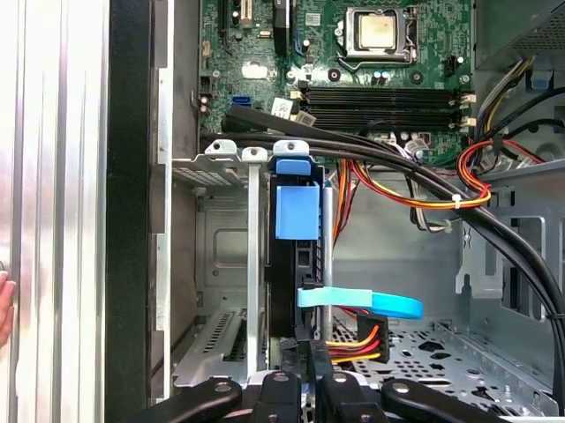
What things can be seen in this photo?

Circuit board, cables, metal case, blue tabs, gripper, fingertips

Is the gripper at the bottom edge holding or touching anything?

Can't tell for sure

Please compare the spot at pixel (184, 43) and the spot at pixel (92, 368) and say which is nearer to the camera.

The spot at pixel (184, 43) is nearer the lens.

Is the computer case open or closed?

The case is open, with its insides showing.

Give the depth of the spot at (296, 265) relative to the camera.

That's 0.175 m.

Tell me if the spot at pixel (500, 86) is beyond 0.7 m from the camera. Write 1 for yes and 0 for no.

0

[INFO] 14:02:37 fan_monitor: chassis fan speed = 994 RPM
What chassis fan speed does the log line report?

994 RPM

Relative to the camera, is the spot at pixel (328, 219) farther off than the spot at pixel (473, 33)? Write 1 for yes and 0 for no.

0

